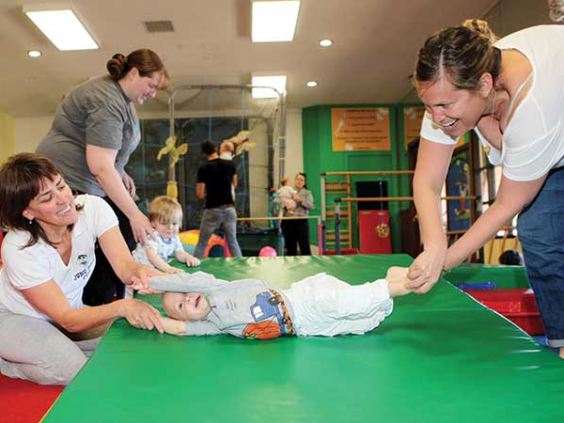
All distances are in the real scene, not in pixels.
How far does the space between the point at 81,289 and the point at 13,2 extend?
438cm

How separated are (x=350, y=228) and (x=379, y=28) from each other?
3.82 metres

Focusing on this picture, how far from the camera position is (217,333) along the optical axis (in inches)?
60.0

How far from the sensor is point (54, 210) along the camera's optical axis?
4.99ft

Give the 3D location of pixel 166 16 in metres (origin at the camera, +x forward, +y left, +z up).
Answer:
(5.38, 1.24, 2.09)

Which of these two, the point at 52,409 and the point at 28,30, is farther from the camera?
the point at 28,30

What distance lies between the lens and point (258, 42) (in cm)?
603

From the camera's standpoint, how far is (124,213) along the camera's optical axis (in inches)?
89.4

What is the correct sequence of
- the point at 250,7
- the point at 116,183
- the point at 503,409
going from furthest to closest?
the point at 250,7 → the point at 116,183 → the point at 503,409

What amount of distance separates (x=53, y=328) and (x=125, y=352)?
43 cm

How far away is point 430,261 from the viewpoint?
56.6 inches

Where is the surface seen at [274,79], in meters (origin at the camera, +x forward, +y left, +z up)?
(7.30, 0.12, 1.93)

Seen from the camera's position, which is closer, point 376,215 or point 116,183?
point 116,183

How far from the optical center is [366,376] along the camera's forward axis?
1.13m

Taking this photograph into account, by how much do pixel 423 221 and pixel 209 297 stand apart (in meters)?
0.70

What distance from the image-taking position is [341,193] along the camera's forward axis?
29.3ft

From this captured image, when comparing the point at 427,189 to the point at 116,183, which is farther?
the point at 116,183

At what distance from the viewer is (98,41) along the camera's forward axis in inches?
234

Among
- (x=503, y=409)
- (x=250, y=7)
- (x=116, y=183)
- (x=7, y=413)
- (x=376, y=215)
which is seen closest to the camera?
(x=503, y=409)

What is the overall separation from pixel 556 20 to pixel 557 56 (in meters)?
2.35

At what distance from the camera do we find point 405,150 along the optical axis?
893 cm

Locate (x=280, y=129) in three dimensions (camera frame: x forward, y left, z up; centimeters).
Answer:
(765, 2, 126)

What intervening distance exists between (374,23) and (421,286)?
15.9 feet
